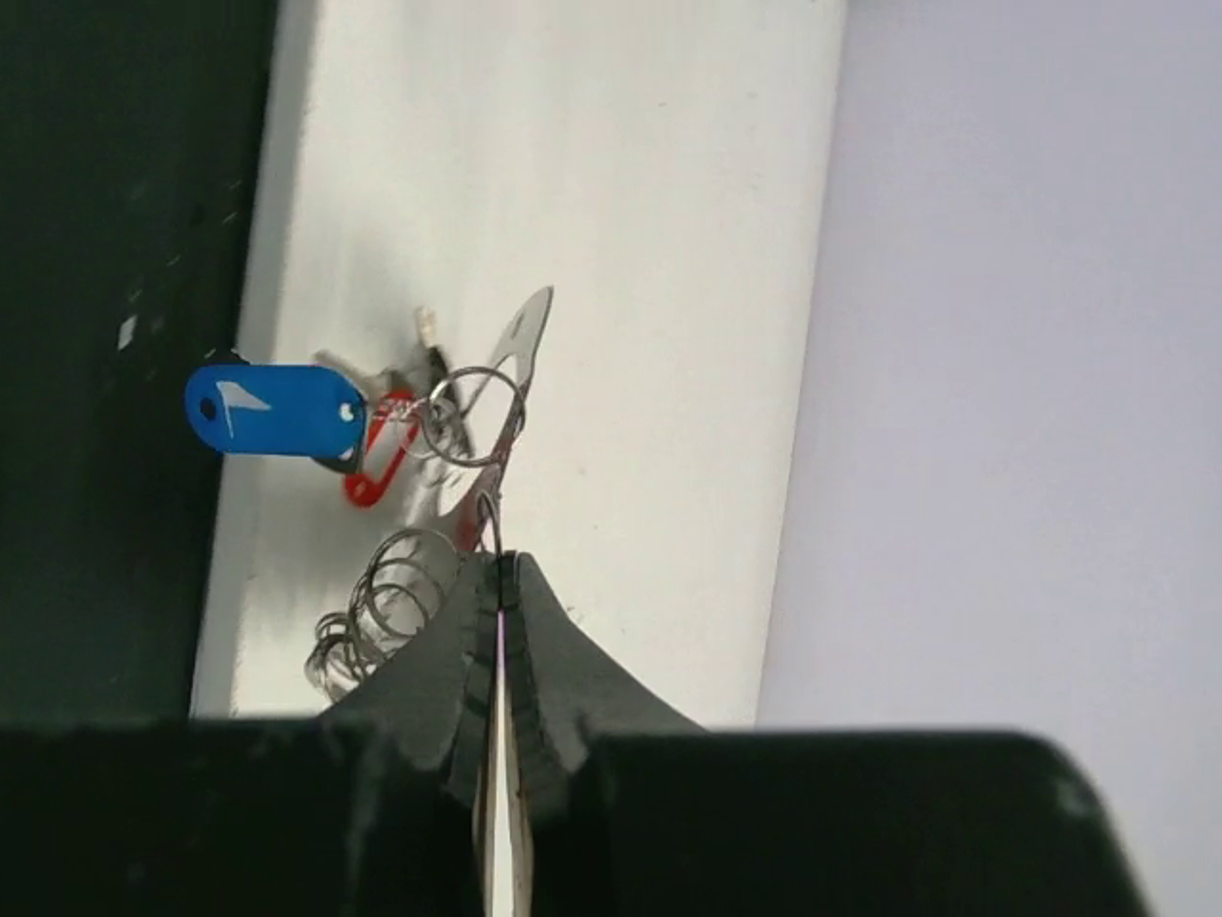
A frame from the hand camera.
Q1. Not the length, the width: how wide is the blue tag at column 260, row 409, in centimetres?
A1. 2.0

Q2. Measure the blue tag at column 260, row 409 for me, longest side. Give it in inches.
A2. 1.7

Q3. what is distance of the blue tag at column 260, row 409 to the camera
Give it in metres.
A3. 0.189

